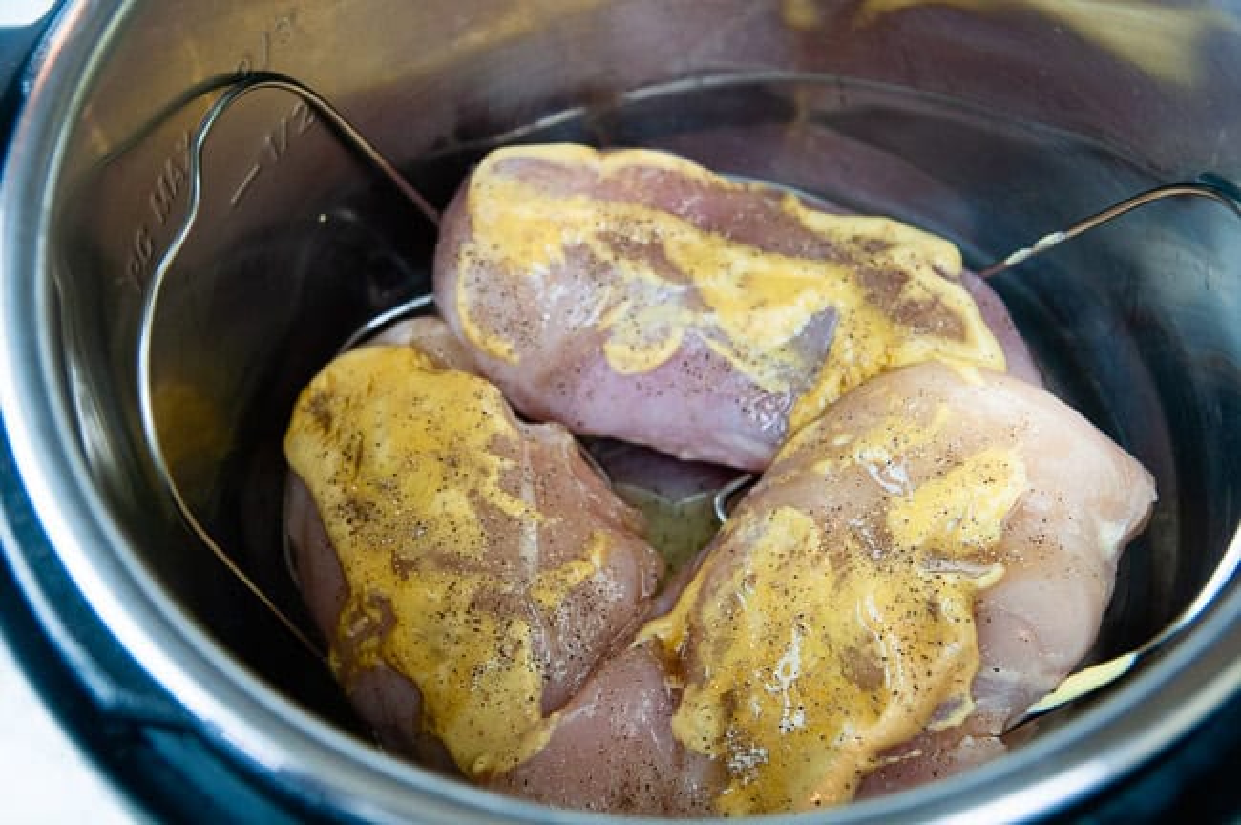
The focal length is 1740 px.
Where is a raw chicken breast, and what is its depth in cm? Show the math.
Position in the image: (865, 610)
Edges: (567, 804), (1112, 444)
Apparent span = √((1112 - 567)² + (804 - 444)²) = 653 px
Actual span ≈ 16.5 cm
Depth = focal length · actual span / apparent span = 1740 · 16.5 / 653 = 44.0 cm
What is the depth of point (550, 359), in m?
0.505
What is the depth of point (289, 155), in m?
0.527
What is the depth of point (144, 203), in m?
0.472
